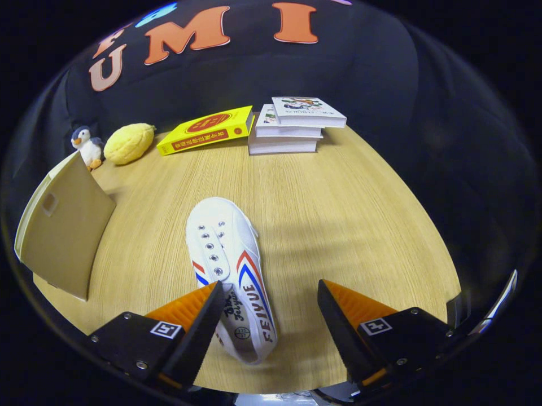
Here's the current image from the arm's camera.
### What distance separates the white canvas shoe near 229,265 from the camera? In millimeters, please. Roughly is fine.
around 160 millimetres

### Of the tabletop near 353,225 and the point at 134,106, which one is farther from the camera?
the point at 134,106

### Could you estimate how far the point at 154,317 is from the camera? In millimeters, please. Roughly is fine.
around 73 millimetres

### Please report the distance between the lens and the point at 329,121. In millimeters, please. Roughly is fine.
around 370 millimetres

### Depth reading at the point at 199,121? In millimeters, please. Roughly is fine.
around 479 millimetres

